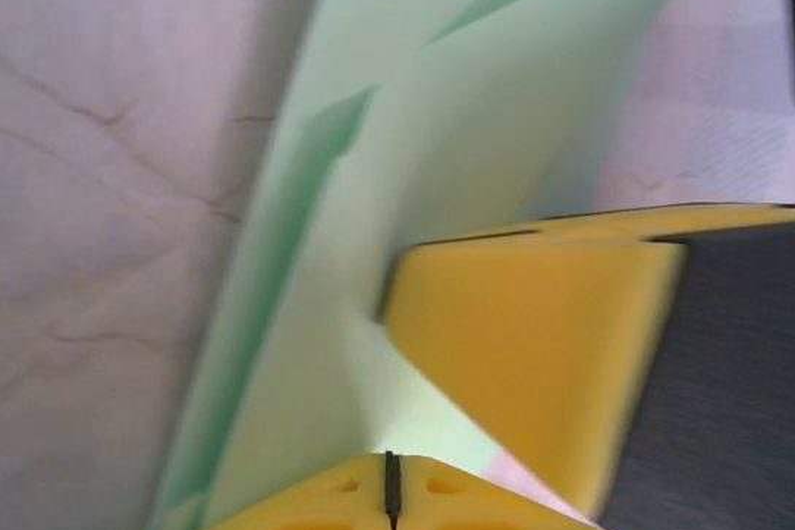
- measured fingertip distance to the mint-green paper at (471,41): 7.1 centimeters.
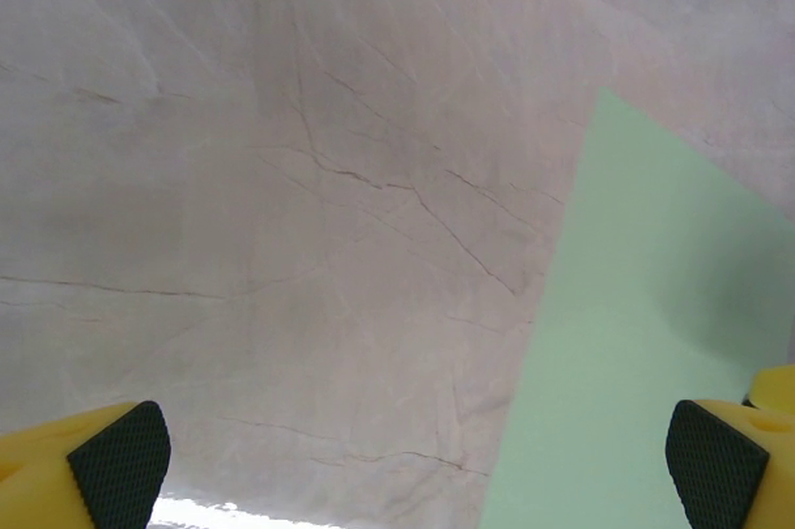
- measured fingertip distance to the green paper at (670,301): 19.6 centimeters.
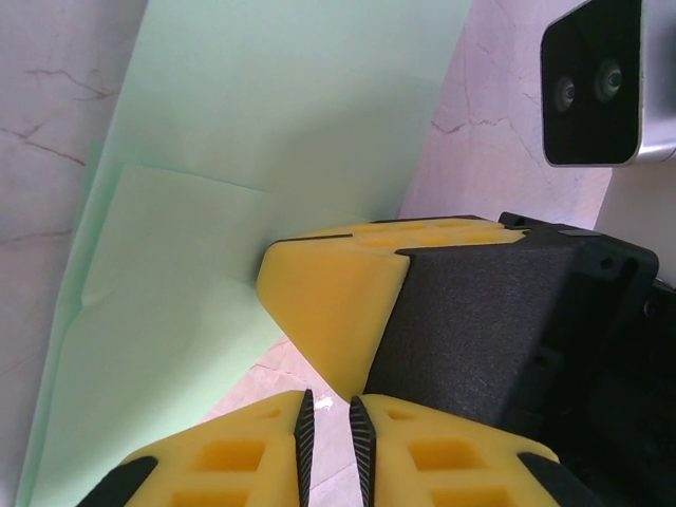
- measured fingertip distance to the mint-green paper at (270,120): 6.9 centimeters.
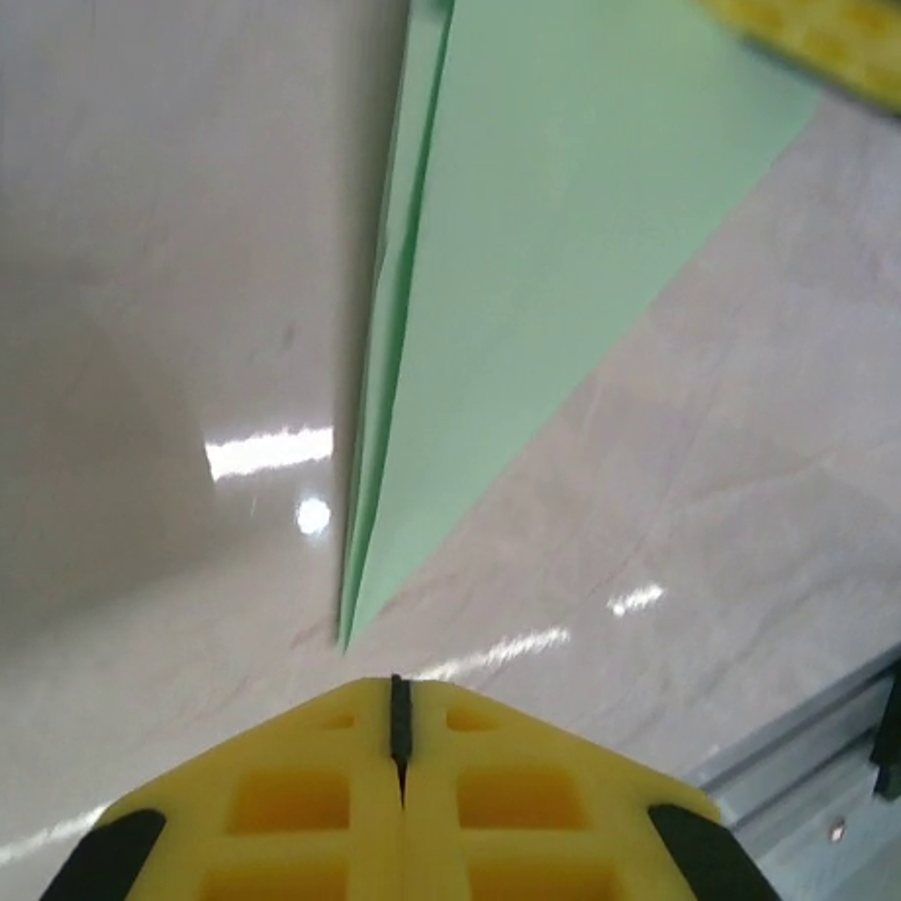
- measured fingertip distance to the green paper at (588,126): 9.5 centimeters.
